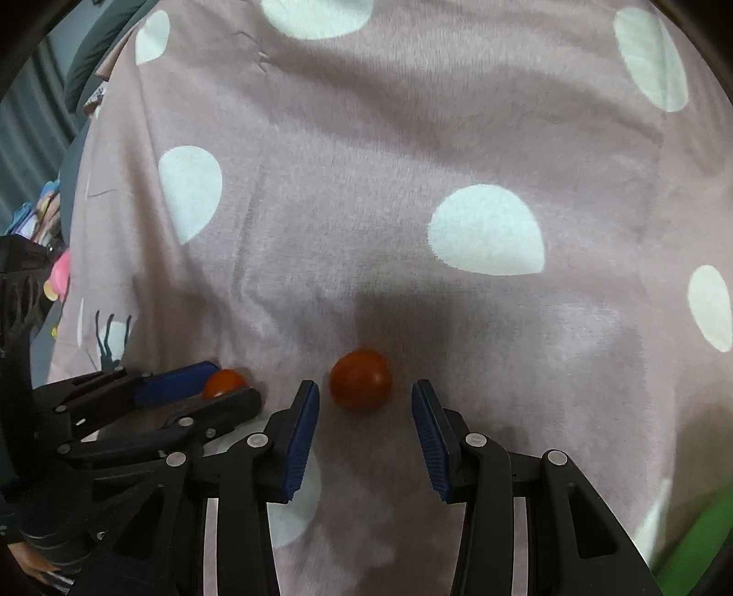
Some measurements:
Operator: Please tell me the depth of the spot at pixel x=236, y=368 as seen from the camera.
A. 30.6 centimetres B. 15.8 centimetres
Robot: B.
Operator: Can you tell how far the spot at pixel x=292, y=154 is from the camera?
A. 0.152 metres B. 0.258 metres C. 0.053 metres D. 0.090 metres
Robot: A.
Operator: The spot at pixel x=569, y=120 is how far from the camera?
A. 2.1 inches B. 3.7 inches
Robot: B.
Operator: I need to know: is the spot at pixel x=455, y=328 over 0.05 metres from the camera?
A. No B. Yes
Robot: B.
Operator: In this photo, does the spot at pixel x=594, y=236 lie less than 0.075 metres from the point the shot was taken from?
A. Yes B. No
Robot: B.
